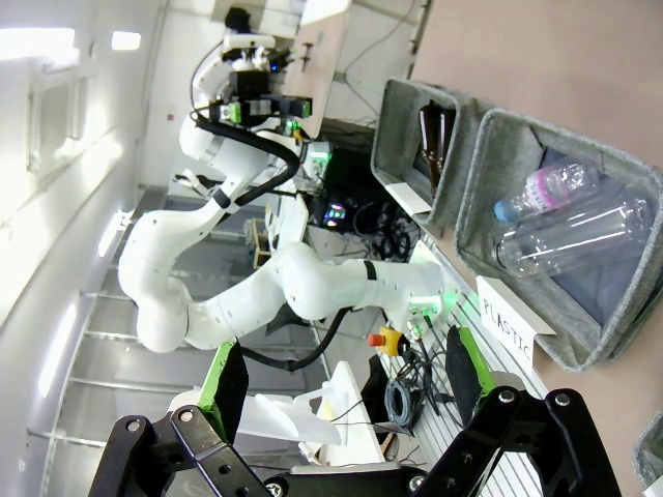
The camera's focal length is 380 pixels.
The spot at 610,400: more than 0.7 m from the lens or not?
no

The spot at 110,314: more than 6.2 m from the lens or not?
no

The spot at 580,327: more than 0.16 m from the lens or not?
yes

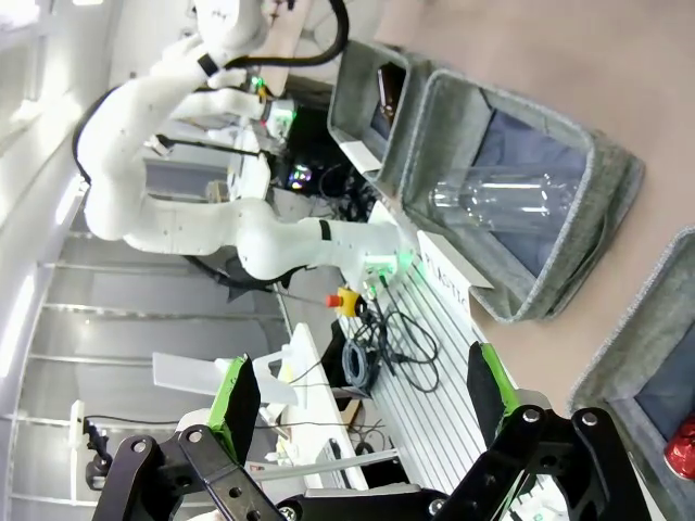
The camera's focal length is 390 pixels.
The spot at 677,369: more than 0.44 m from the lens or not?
no

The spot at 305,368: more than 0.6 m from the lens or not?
yes

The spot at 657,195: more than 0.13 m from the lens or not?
yes

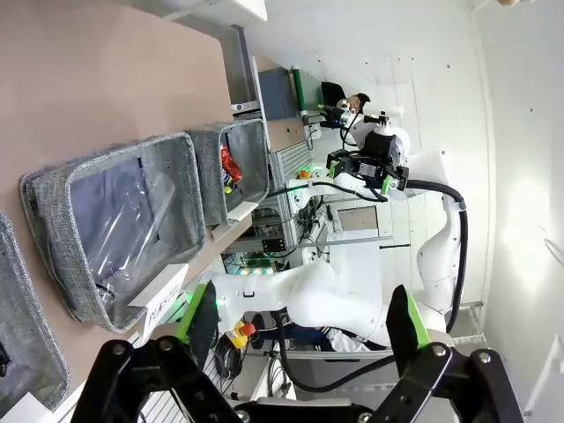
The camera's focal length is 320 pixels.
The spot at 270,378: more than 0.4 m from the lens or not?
yes

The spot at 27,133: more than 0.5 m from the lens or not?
no

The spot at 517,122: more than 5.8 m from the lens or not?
no

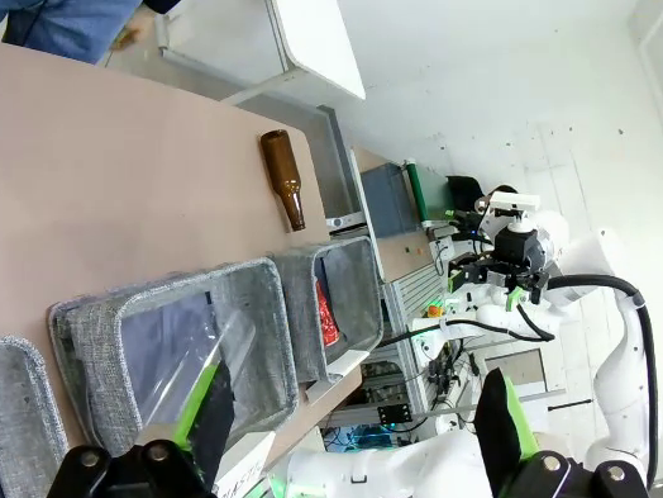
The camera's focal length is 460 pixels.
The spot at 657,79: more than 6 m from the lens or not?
no

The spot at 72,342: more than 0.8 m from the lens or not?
no

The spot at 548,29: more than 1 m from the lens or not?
yes

